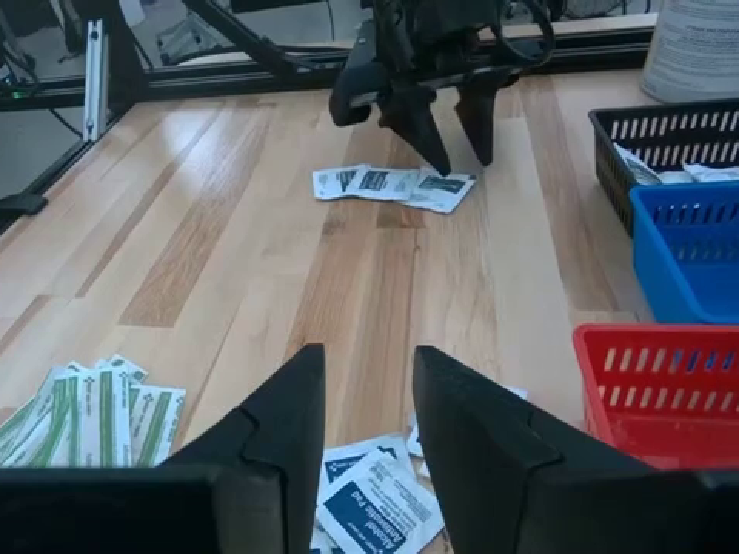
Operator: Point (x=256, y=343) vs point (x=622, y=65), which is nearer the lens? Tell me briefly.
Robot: Looking at point (x=256, y=343) and point (x=622, y=65), the camera sits closer to point (x=256, y=343).
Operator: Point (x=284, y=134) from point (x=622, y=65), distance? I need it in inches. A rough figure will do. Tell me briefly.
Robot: The straight-line distance between point (x=284, y=134) and point (x=622, y=65) is 15 inches.
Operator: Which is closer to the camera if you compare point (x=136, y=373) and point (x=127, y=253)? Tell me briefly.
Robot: Between point (x=136, y=373) and point (x=127, y=253), the one more in the foreground is point (x=136, y=373).
